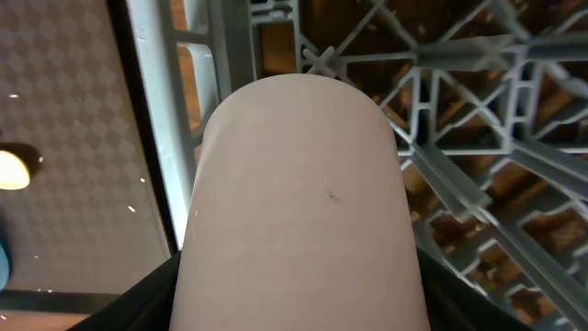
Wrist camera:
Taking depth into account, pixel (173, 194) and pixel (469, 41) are 164 mm apart.
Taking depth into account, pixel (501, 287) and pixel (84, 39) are 329 mm apart.
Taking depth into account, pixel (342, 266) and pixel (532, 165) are 142 mm apart.
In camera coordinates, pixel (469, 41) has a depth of 156 mm.
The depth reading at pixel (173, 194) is 113 mm.
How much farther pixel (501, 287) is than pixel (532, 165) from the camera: 49 mm.
